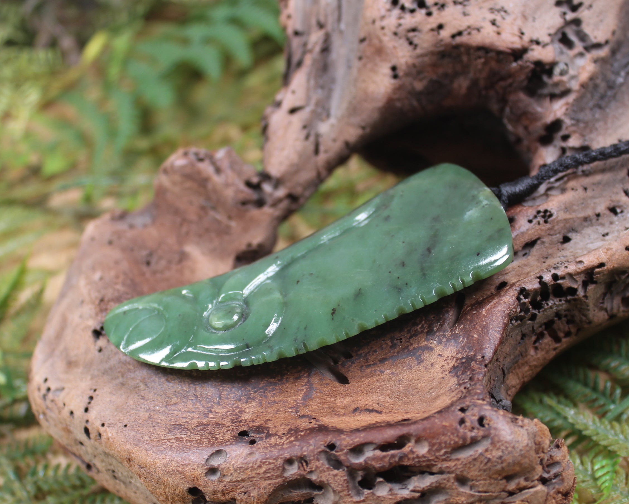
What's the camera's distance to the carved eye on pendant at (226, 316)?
6.5 inches.
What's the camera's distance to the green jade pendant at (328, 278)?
6.5 inches.
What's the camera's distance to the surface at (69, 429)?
6.7 inches.
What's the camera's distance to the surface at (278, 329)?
6.4 inches.
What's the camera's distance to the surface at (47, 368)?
7.0 inches.
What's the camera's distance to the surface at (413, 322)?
6.5 inches.
